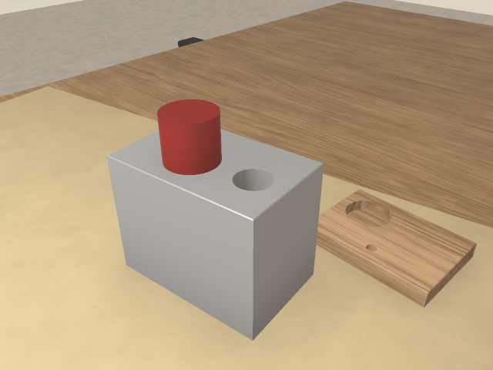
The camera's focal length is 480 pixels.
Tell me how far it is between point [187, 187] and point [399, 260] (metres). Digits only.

0.14

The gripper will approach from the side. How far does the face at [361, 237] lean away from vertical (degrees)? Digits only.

90

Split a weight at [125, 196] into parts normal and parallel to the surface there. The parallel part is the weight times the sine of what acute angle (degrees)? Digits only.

90

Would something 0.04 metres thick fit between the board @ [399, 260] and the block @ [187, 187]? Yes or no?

no

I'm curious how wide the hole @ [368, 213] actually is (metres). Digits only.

0.03

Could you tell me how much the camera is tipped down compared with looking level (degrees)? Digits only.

32

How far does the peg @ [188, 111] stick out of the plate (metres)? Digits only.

0.03

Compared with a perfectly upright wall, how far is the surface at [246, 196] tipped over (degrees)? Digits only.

90

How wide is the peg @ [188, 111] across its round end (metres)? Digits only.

0.03

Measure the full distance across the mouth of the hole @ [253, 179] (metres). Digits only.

0.02

